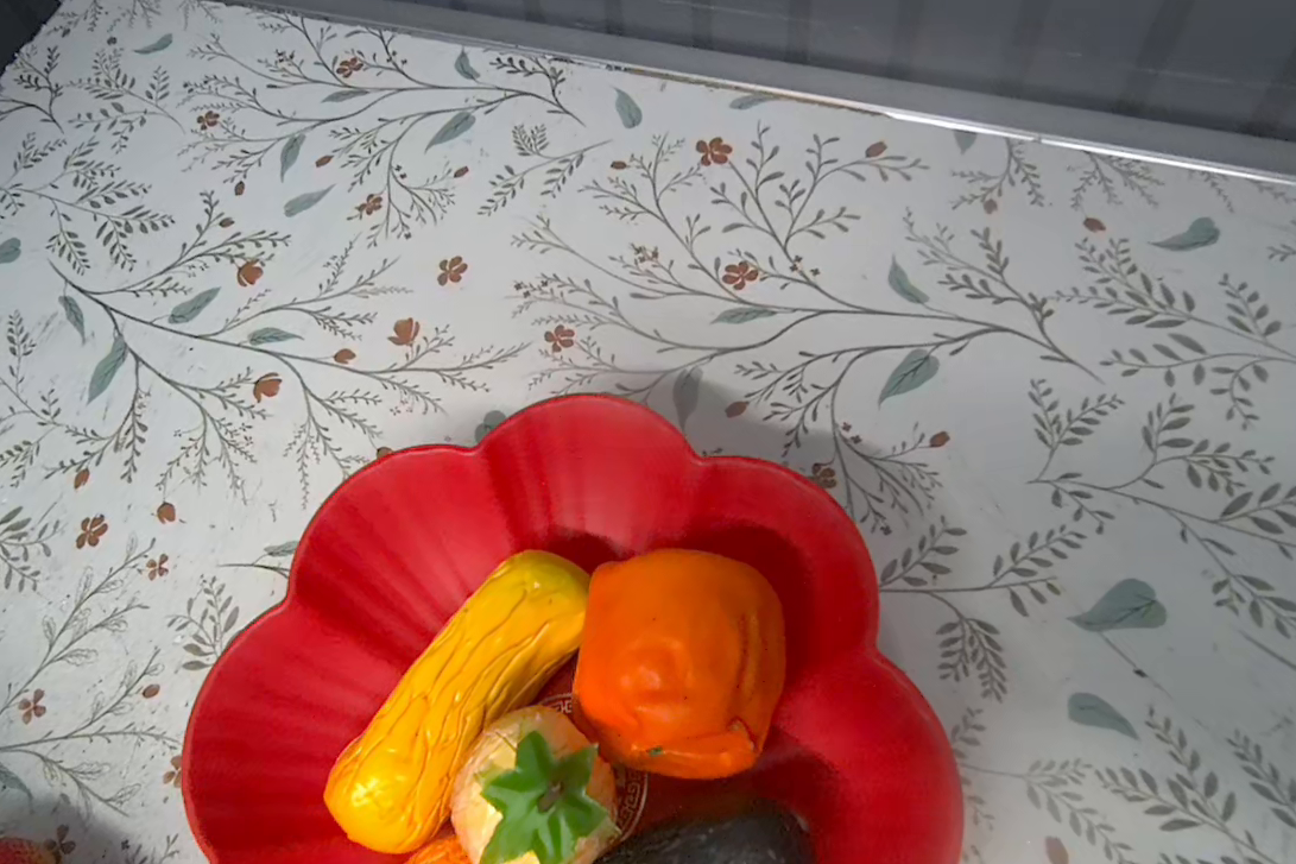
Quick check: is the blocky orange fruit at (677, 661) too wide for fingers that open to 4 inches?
no

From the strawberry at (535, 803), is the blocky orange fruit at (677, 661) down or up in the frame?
up

